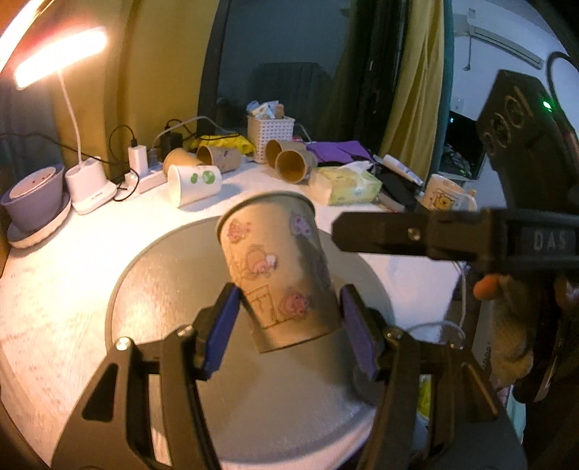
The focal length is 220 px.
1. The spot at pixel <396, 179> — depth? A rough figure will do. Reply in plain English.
The camera is 49 cm from the spot at pixel <396, 179>.
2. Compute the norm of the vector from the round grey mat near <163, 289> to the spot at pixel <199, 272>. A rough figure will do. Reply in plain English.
Estimated: 5 cm.
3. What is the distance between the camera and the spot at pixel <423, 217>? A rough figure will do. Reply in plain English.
About 7 cm from the camera.
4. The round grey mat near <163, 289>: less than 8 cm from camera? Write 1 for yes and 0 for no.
0
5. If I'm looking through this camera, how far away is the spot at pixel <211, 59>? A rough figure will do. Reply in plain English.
It's 41 cm away.
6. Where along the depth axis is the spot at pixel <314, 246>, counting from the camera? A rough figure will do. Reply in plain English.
12 cm from the camera.
